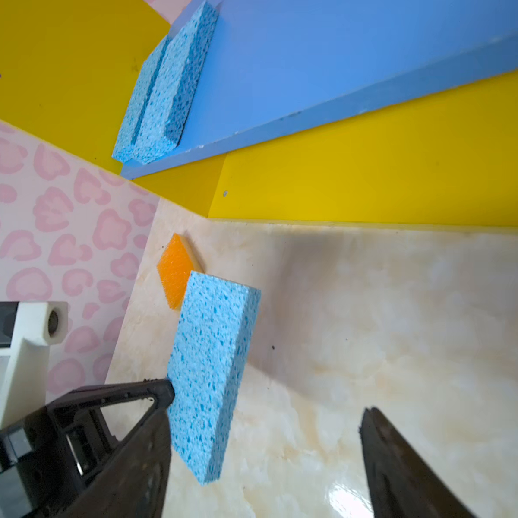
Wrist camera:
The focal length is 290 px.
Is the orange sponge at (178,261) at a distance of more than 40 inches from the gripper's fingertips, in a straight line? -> No.
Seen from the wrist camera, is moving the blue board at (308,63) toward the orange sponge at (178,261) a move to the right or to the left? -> left
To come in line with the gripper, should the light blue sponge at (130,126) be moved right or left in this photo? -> right
